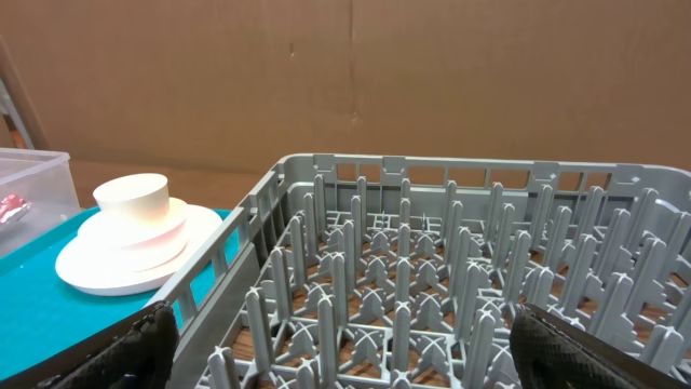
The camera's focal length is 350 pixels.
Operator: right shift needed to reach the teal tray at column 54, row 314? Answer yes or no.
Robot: no
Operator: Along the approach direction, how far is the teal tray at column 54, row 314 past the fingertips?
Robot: Estimated 197 mm.
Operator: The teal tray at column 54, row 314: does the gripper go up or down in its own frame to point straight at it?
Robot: It's down.
